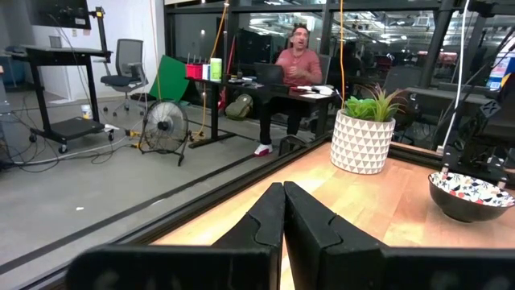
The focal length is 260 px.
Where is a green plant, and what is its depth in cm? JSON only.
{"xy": [376, 109], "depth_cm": 58.3}
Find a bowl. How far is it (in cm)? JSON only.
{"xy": [467, 206], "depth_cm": 40.6}
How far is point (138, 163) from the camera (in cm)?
241.2
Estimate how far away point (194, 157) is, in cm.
265.8
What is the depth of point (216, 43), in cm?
348.5
